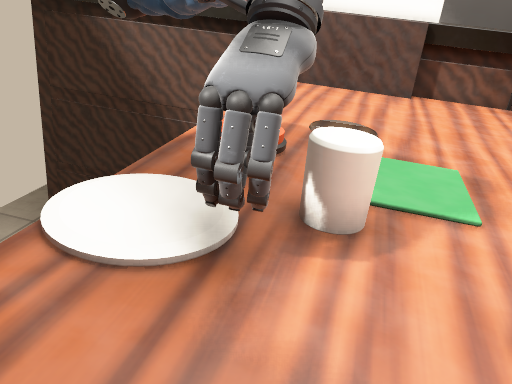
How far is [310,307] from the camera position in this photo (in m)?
0.328

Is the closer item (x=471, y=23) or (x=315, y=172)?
(x=315, y=172)

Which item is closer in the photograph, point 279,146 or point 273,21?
point 273,21

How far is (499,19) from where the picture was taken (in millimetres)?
1783

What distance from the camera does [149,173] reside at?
0.531 metres

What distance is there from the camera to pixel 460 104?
119.1 cm

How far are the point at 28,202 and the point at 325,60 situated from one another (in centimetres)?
150.7

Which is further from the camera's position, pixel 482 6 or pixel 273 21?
pixel 482 6

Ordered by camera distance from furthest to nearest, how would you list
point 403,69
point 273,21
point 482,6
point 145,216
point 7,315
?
point 482,6
point 403,69
point 145,216
point 273,21
point 7,315

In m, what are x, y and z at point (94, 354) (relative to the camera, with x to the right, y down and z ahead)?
(-0.096, 0.096, 0.266)

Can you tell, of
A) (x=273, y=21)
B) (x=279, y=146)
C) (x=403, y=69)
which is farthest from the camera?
(x=403, y=69)

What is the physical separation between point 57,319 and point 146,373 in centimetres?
7.6

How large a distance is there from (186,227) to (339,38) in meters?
0.944

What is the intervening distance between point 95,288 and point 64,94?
1.369 meters

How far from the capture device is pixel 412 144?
2.533ft

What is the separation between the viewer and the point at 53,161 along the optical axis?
1632mm

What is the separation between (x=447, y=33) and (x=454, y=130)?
14.53 inches

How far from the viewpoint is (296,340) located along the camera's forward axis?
0.966 ft

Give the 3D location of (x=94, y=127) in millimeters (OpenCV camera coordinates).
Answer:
(-550, -220, 1529)

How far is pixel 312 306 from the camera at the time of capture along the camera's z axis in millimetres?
329

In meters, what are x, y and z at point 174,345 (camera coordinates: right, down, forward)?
(-0.051, 0.095, 0.279)

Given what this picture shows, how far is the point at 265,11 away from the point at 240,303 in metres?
0.229

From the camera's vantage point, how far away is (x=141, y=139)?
149.9 cm
